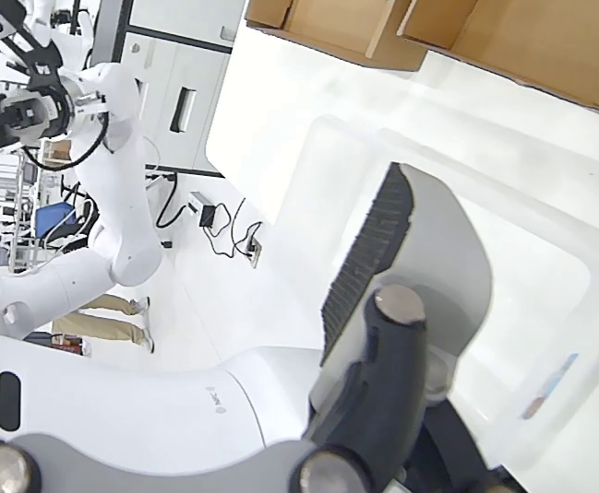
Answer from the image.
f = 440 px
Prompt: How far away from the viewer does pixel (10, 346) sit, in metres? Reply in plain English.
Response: From the viewpoint of this photo, pixel (10, 346) is 0.424 m away.

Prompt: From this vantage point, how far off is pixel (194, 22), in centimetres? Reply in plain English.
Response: The depth of pixel (194, 22) is 96.3 cm.

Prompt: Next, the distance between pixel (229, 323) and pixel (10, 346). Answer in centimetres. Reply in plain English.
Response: The vector from pixel (229, 323) to pixel (10, 346) has a length of 213.4 cm.

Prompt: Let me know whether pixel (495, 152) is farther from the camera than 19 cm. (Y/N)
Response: Y.

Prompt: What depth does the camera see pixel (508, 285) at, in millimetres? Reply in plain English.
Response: The distance from the camera to pixel (508, 285) is 436 mm.

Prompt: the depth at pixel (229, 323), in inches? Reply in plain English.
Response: Pixel (229, 323) has a depth from the camera of 99.6 in.

